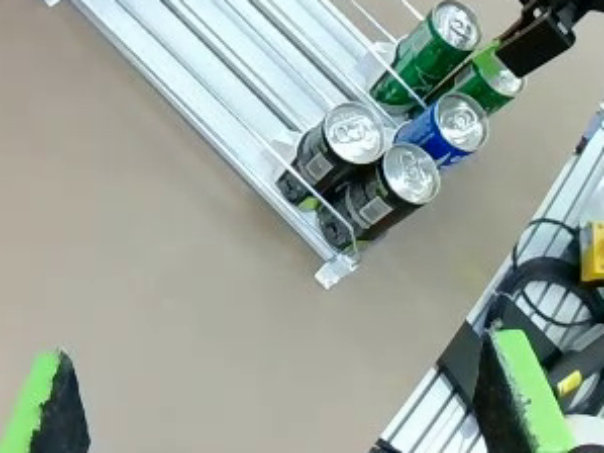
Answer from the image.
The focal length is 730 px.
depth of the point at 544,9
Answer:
479 millimetres
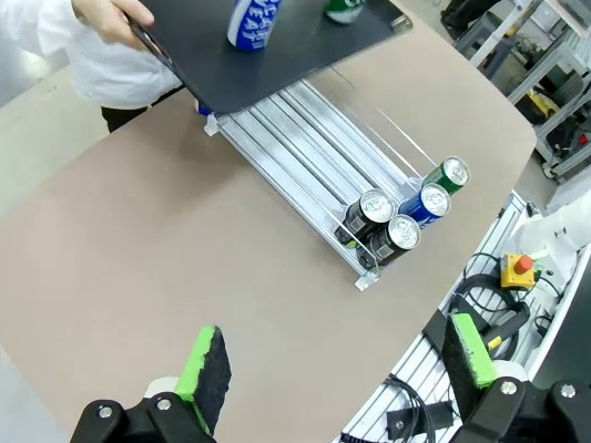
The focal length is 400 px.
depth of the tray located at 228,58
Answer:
507 millimetres
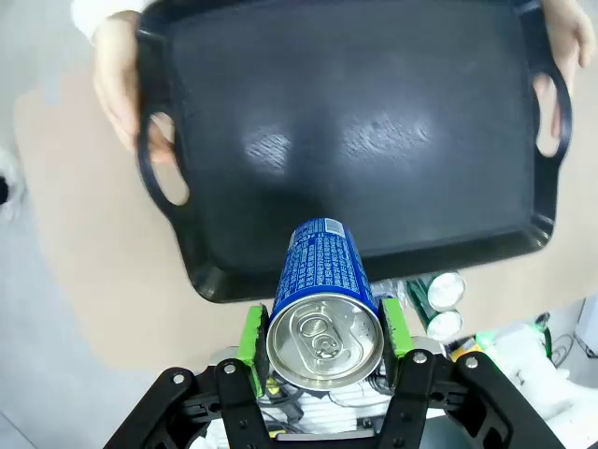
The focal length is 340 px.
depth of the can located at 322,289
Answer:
132 millimetres
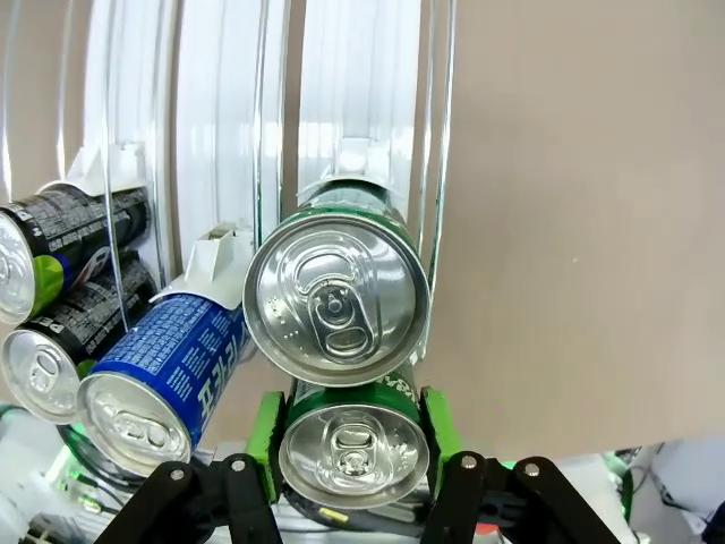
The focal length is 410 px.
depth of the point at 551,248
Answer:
250 millimetres
